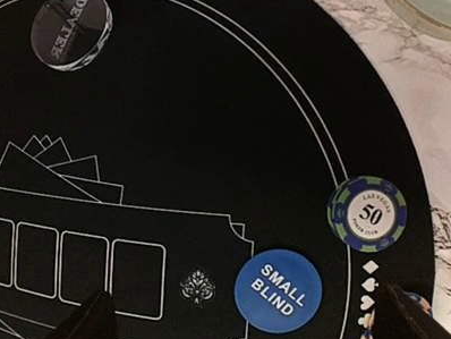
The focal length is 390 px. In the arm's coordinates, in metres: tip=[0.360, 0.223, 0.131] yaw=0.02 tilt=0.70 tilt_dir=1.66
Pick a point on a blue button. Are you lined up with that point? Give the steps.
Blue button: at (278, 290)
Spot straight below the gripper: (257, 261)
Gap right in the picture ≈ 0.012 m
Gap up in the picture ≈ -0.017 m
Picture right, in the arm's axes = (cos(yaw), sin(yaw)) = (cos(0.02), sin(0.02)) = (1.000, 0.020)
Picture up, in the arm's axes = (-sin(yaw), cos(yaw)) = (-0.020, 1.000)
Move = gap right × picture right + gap up × picture up = 0.012 × (1.000, 0.020) + (-0.017) × (-0.020, 1.000) = (0.012, -0.017) m
Target = tip + move = (0.360, 0.223) + (0.012, -0.017) = (0.372, 0.206) m
Length of the move = √(0.012² + (-0.017)²) = 0.021 m
Lined up (within 0.02 m)? 0.021 ≥ 0.02, so no
